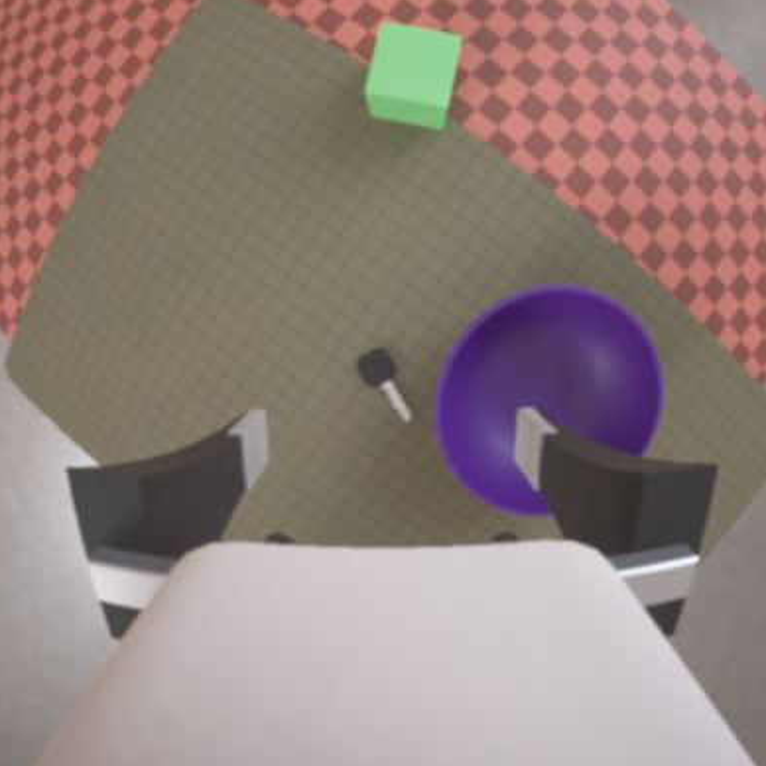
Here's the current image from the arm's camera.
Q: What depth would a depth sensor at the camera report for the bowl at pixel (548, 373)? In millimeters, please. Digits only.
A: 309
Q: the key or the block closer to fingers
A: key
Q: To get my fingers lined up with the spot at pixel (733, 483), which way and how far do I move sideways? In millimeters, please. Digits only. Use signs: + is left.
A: -280
